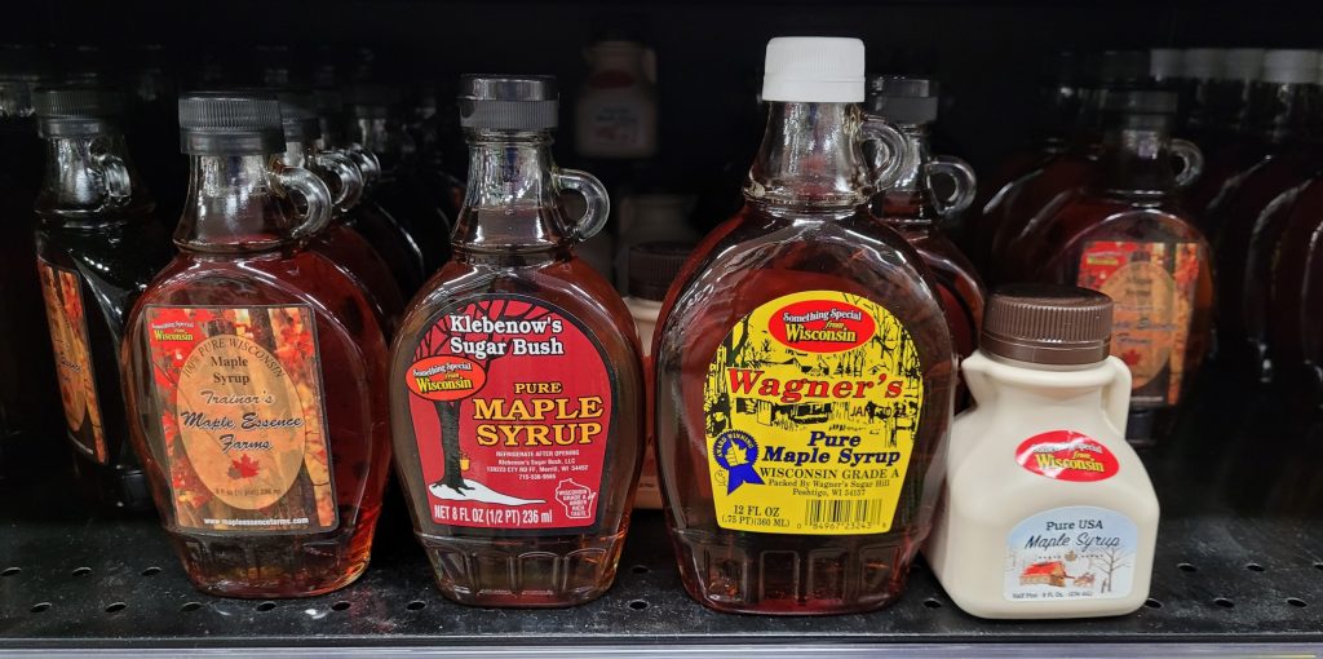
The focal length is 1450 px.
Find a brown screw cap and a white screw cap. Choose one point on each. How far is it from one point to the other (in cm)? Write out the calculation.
Brown screw cap: pixel (1047, 324), depth ≈ 46.9 cm
White screw cap: pixel (814, 70), depth ≈ 45.4 cm
Difference in the image plane ≈ 11.1 cm
Depth difference = 46.9 - 45.4 = 1.5 cm
Total distance = √(difference in the image plane² + depth difference²) = √(11.1² + 1.5²) = 11.2 cm
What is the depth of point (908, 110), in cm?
52.8
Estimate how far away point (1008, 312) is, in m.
0.475
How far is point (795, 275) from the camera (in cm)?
47.2
